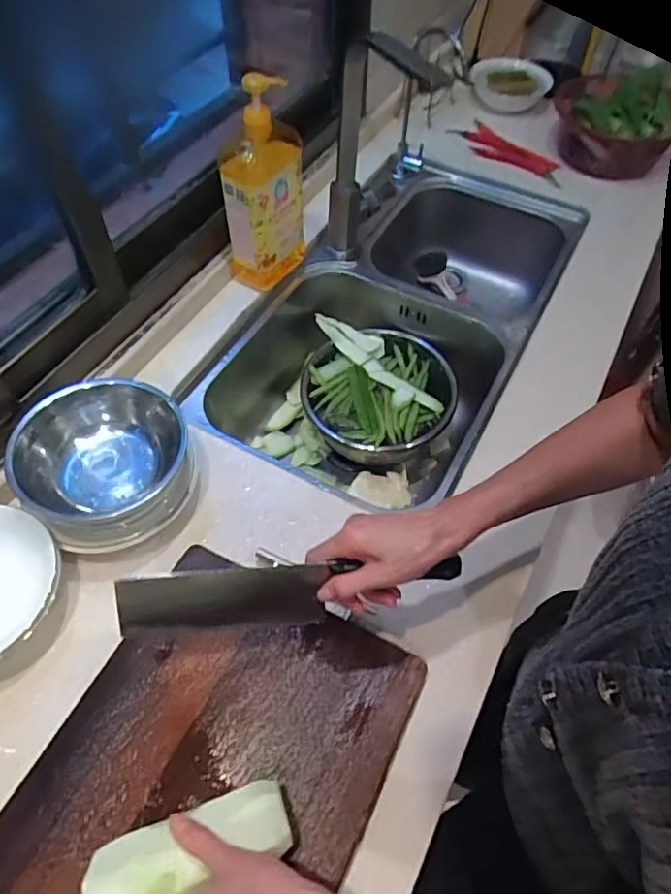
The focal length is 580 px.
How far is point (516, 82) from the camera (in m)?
1.272
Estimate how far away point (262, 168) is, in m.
0.799
